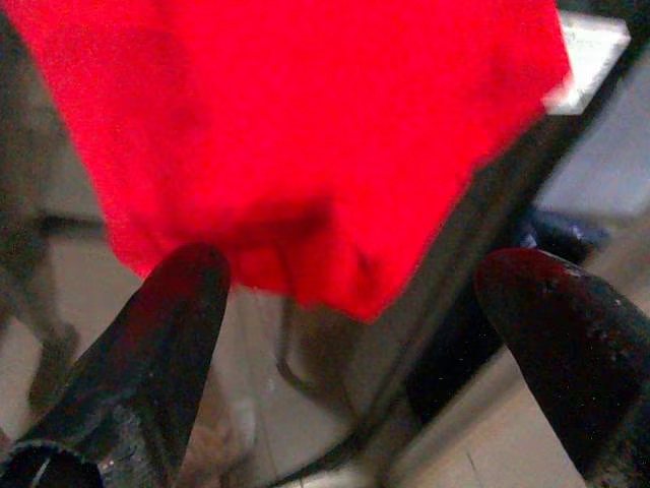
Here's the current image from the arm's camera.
the surface at [463, 464] depth from viewpoint ... 0.50 meters
the surface at [568, 439] depth from viewpoint ... 0.07 meters
the surface at [68, 86] depth from viewpoint ... 0.09 meters
the surface at [177, 268] depth from viewpoint ... 0.08 meters
